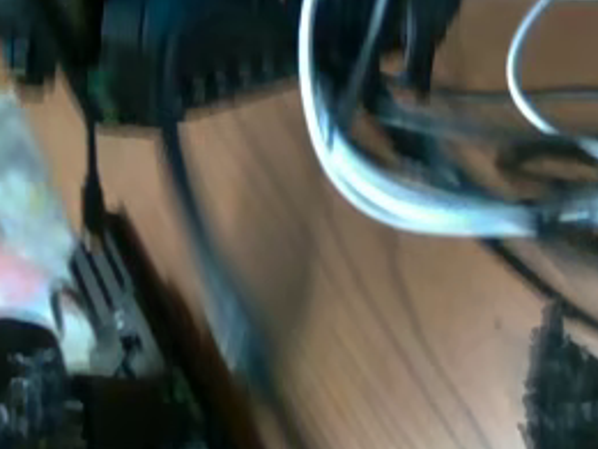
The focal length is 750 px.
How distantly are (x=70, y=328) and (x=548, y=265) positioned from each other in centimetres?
37.2

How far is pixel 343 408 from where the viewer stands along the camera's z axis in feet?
1.333

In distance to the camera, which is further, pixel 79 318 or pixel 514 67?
pixel 79 318

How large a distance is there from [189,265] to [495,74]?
0.852 ft

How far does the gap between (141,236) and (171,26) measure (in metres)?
0.430

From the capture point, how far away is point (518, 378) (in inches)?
13.25

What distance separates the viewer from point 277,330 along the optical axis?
454 mm

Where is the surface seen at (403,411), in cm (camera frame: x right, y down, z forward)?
(5.1, 9.0, 37.9)

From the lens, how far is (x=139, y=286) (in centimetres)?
54.1

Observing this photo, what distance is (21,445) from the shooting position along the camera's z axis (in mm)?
87

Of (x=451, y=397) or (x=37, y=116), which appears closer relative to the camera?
(x=451, y=397)

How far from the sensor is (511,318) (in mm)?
344

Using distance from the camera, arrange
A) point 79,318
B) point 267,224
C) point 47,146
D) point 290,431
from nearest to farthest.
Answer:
point 290,431
point 267,224
point 79,318
point 47,146

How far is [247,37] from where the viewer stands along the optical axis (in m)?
0.176

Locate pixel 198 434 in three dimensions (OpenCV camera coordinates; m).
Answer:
(-0.058, 0.121, 0.446)

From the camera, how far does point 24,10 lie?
0.171 meters

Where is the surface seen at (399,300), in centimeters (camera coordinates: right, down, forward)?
(5.1, 3.8, 39.2)

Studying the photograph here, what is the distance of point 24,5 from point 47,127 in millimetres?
625

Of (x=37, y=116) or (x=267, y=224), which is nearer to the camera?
(x=267, y=224)

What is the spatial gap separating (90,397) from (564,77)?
316 millimetres

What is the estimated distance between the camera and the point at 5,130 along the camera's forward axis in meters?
0.923

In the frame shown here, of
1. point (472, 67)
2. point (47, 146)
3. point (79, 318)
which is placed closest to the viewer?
point (472, 67)

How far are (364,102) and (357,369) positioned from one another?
22.6 centimetres
